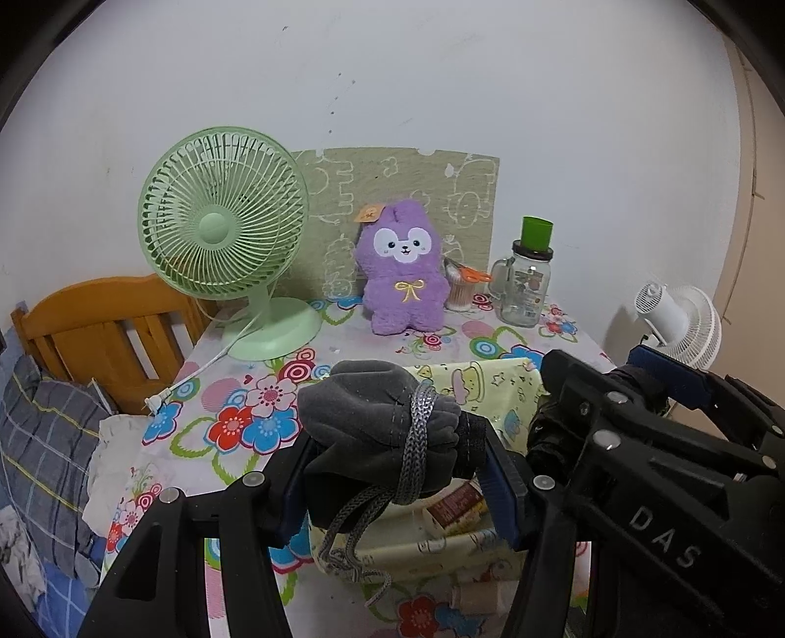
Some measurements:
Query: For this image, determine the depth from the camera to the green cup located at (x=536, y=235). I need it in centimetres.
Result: 42.3
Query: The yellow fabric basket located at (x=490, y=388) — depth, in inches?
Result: 10.9
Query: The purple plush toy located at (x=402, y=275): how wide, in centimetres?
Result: 13.7
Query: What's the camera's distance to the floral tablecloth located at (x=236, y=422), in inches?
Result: 12.6
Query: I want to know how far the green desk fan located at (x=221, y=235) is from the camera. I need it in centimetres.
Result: 27.1
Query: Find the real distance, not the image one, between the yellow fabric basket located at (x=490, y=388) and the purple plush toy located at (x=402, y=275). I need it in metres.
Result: 0.238
